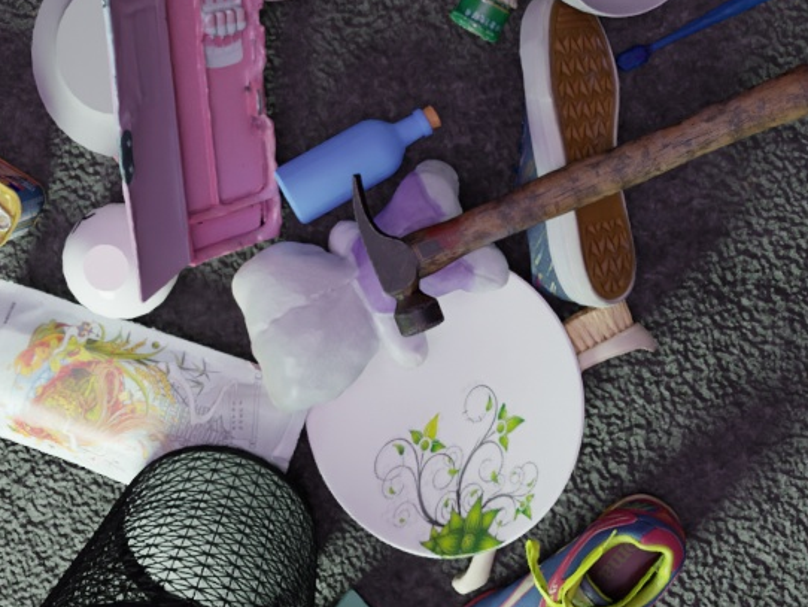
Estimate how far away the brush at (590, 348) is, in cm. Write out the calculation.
Edges: (642, 325), (453, 587)
Actual size parallel to the image plane ~ 24.7 cm
Size in pixels = sqrt((642 - 453)**2 + (587 - 325)**2) = 323 px
Focal length ~ 1370 px
Depth = focal length * actual size / size in pixels = 1370 * 24.7 / 323 = 104.8 cm
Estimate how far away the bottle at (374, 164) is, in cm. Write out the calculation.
Edges: (285, 199), (438, 115)
Actual size parallel to the image plane ~ 13.3 cm
Size in pixels = sqrt((438 - 285)**2 + (199 - 115)**2) = 175 px
Depth = focal length * actual size / size in pixels = 1370 * 13.3 / 175 = 104.1 cm
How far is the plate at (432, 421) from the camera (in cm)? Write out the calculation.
Edges: (348, 517), (567, 338)
Actual size parallel to the image plane ~ 21.7 cm
Size in pixels = sqrt((567 - 348)**2 + (517 - 338)**2) = 283 px
Depth = focal length * actual size / size in pixels = 1370 * 21.7 / 283 = 105.0 cm
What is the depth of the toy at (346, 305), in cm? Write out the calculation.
Edges: (263, 384), (502, 253)
Actual size parallel to the image plane ~ 20.4 cm
Size in pixels = sqrt((502 - 263)**2 + (384 - 253)**2) = 273 px
Depth = focal length * actual size / size in pixels = 1370 * 20.4 / 273 = 102.4 cm
